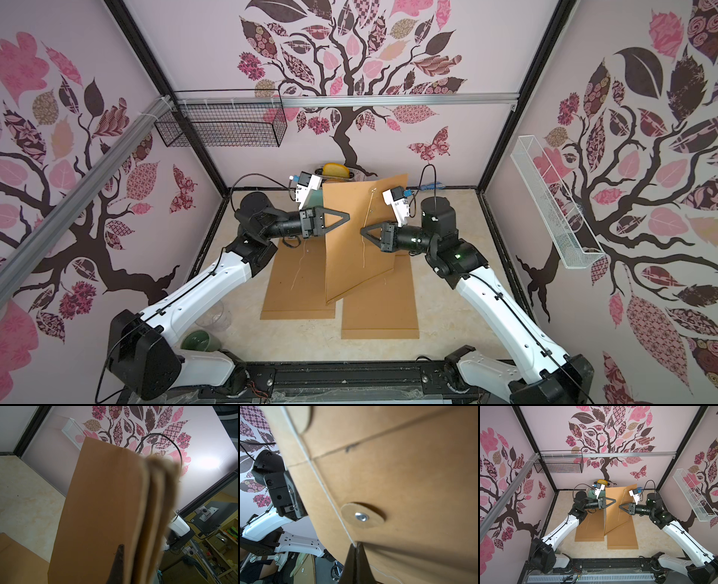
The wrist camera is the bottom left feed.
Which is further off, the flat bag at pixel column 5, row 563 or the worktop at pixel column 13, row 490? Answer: The worktop.
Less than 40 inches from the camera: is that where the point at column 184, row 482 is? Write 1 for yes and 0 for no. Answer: 1
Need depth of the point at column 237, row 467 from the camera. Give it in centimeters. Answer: 60.6 centimeters.
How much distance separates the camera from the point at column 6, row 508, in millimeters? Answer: 411 millimeters.
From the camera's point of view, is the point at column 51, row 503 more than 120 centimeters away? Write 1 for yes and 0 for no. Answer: 0
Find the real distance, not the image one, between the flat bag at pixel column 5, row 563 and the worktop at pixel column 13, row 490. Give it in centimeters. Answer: 28.1 centimeters.
